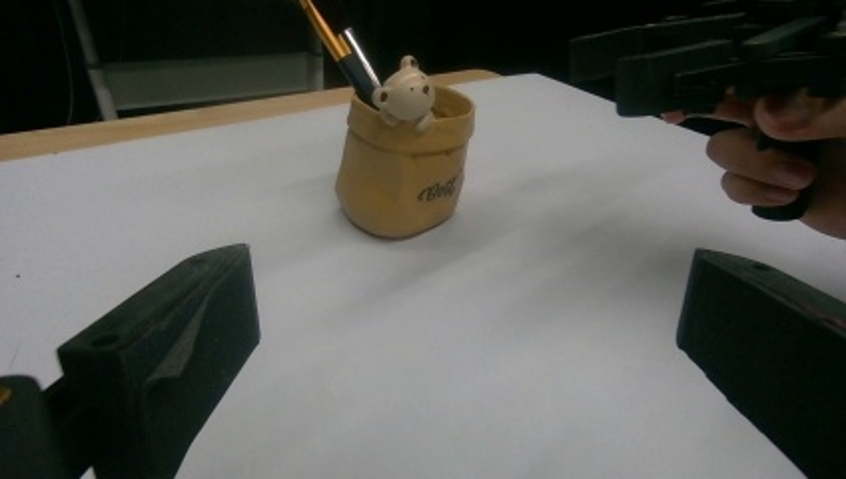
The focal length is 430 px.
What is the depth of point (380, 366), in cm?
19.7
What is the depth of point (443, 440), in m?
0.17
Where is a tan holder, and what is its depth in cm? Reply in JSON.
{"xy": [400, 174], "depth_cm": 24.8}
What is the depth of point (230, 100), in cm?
165.0
